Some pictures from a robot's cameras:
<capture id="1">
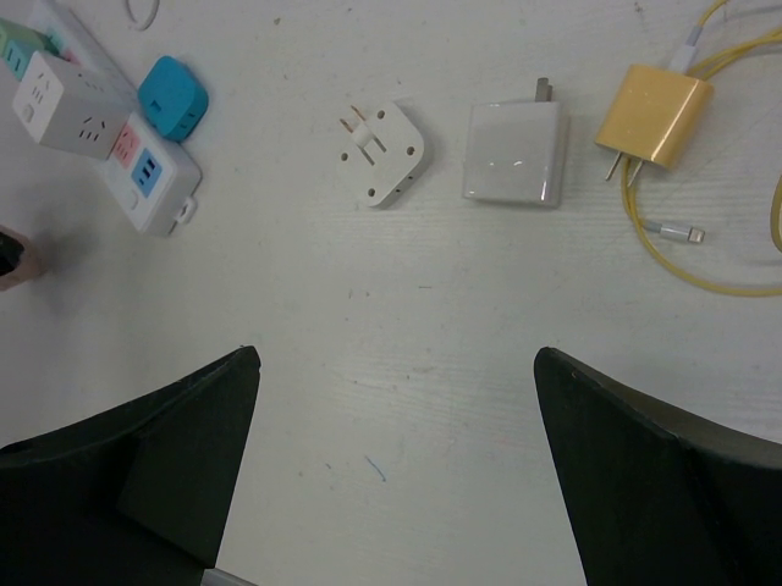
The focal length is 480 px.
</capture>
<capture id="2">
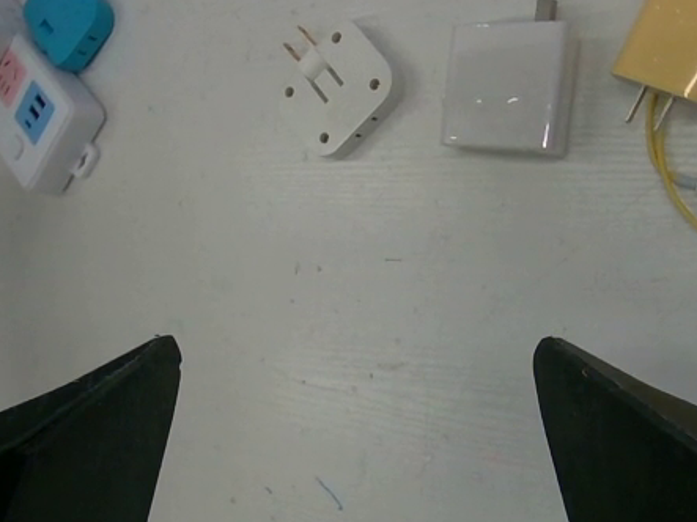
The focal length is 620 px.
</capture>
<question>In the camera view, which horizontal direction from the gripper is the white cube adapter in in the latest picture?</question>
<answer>right</answer>
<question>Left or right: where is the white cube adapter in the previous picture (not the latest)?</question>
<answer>right</answer>
